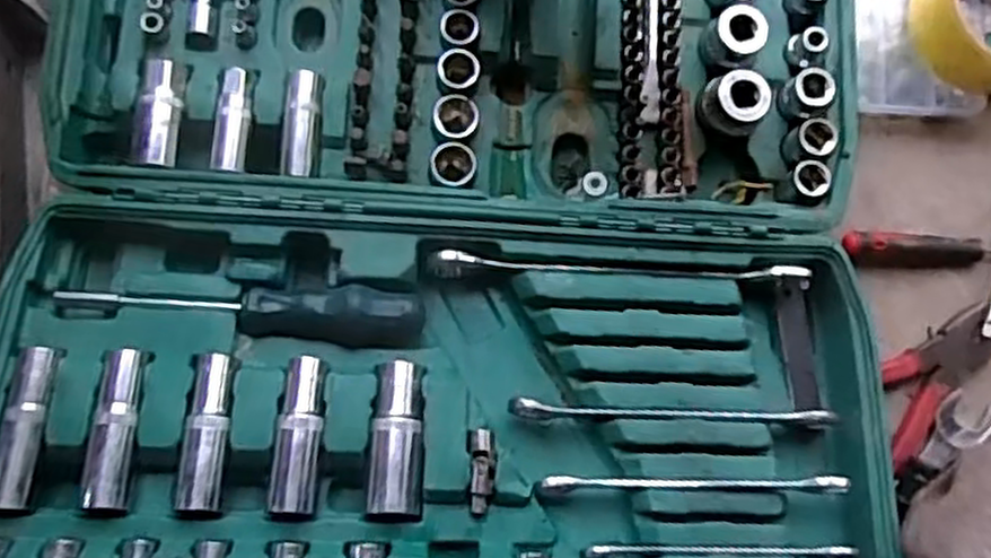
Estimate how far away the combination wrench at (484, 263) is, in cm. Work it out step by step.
Edges: (428, 263), (812, 273)
Actual span parallel to the image plane ≈ 22.3 cm
Span in pixels = √((812 − 428)² + (273 − 263)²) = 384 px
Focal length ≈ 860 px
Depth = focal length × actual span / span in pixels = 860 × 22.3 / 384 = 49.9 cm
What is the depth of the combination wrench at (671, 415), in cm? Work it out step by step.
Edges: (510, 409), (834, 421)
Actual span parallel to the image plane ≈ 17.3 cm
Span in pixels = √((834 − 510)² + (421 − 409)²) = 324 px
Depth = focal length × actual span / span in pixels = 860 × 17.3 / 324 = 45.9 cm
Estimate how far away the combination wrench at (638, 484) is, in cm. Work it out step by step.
Edges: (534, 488), (849, 486)
Actual span parallel to the image plane ≈ 16.8 cm
Span in pixels = √((849 − 534)² + (488 − 486)²) = 315 px
Depth = focal length × actual span / span in pixels = 860 × 16.8 / 315 = 45.9 cm
